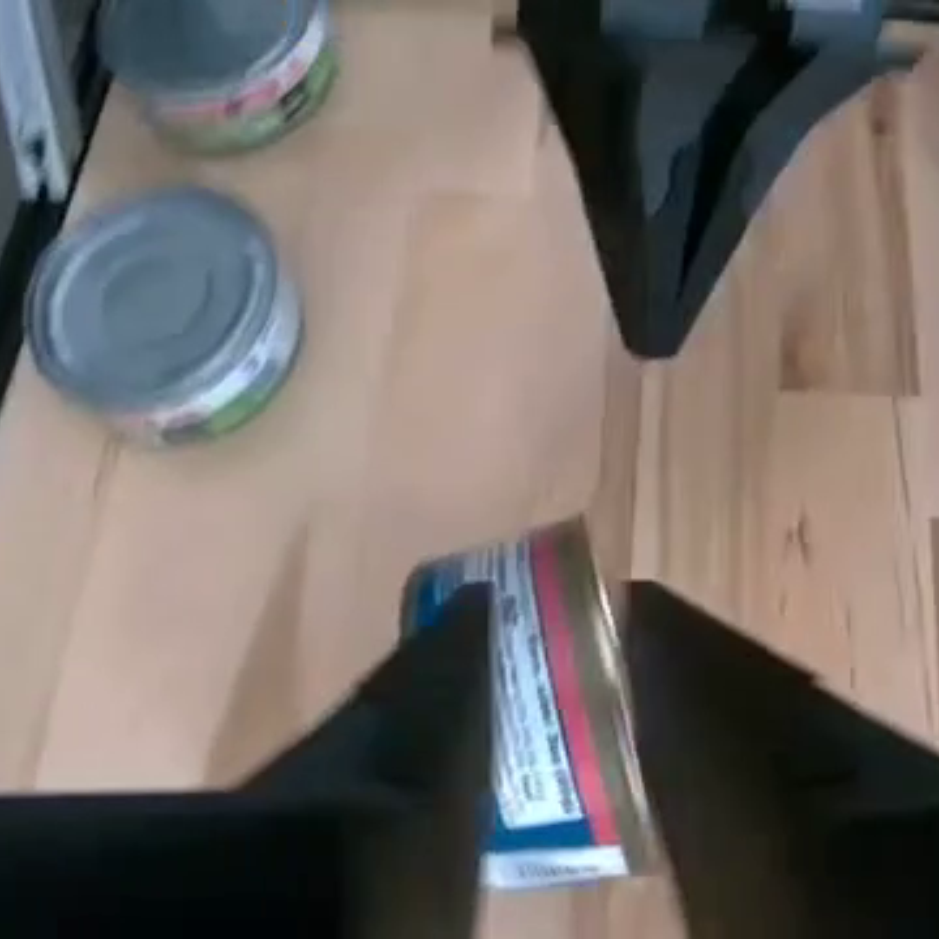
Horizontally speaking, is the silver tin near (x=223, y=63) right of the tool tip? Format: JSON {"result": false}
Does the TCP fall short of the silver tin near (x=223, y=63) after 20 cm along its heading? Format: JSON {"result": true}
